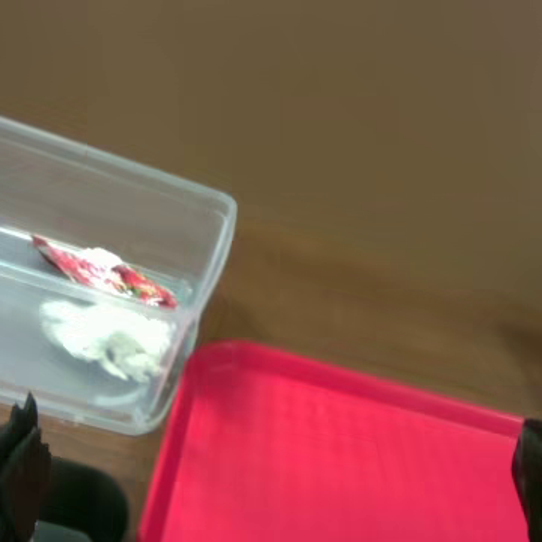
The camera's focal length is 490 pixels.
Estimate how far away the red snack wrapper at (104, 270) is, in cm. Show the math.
Physical size ≈ 10.7 cm
Edges: (39, 251), (164, 288)
Apparent size = √((164 - 39)² + (288 - 251)²) = 130 px
Distance = focal length × physical size / apparent size = 490 × 10.7 / 130 = 40.3 cm
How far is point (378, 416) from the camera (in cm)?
40.2
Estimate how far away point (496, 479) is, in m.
0.386
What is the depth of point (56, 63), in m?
0.539
